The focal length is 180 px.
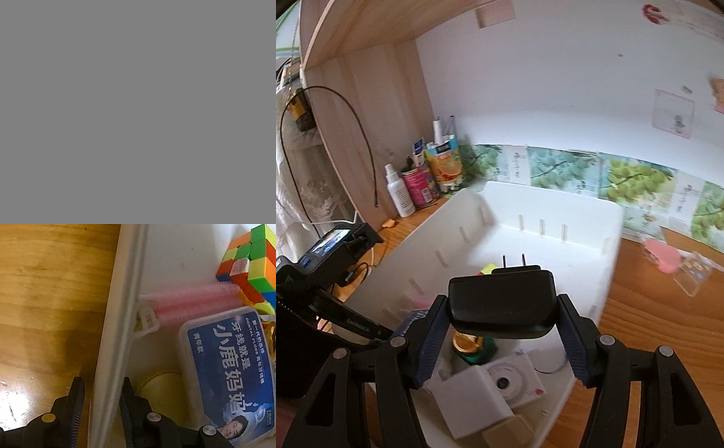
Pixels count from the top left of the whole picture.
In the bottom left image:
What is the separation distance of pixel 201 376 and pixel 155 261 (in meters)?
0.26

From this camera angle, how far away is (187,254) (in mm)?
413

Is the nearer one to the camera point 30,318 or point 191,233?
point 30,318

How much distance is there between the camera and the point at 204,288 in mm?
379

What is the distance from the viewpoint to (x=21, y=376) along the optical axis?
321 millimetres

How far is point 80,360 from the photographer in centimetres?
35.8

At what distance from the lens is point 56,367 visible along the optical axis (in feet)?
1.13

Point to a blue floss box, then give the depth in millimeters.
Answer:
(231, 372), 290 millimeters

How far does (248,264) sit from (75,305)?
394 mm

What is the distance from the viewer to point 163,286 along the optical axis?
0.40m

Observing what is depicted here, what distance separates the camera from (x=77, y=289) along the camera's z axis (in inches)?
13.53

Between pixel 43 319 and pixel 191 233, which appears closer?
pixel 43 319

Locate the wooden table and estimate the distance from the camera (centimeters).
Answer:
[29,256], 30.4 centimeters

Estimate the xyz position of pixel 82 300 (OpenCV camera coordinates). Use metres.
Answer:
(-0.111, -0.073, 0.349)

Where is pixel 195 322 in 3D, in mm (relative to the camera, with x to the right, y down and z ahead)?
(103, -23, 310)

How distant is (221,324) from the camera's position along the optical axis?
30.7cm

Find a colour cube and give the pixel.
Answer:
[260,268]

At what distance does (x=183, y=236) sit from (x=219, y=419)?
417 millimetres

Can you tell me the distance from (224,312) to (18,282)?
41.7cm

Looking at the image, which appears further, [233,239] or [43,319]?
[233,239]

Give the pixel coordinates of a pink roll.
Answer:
[193, 298]
